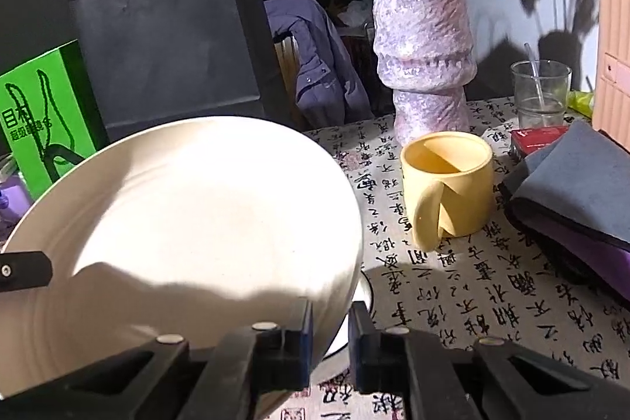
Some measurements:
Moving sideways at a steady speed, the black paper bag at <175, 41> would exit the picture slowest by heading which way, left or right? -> right
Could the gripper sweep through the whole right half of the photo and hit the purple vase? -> yes
